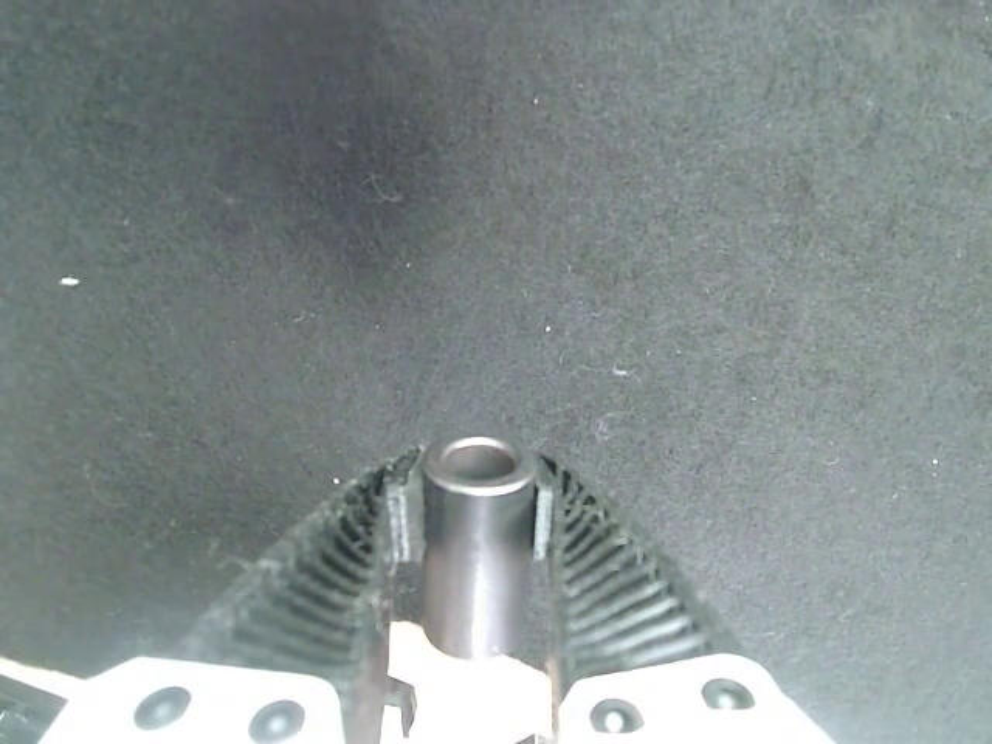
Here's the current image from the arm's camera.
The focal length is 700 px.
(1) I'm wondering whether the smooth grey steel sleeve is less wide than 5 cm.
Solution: yes
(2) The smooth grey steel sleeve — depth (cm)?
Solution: Estimated at 11.6 cm.
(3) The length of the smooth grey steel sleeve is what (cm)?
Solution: Roughly 4.2 cm.
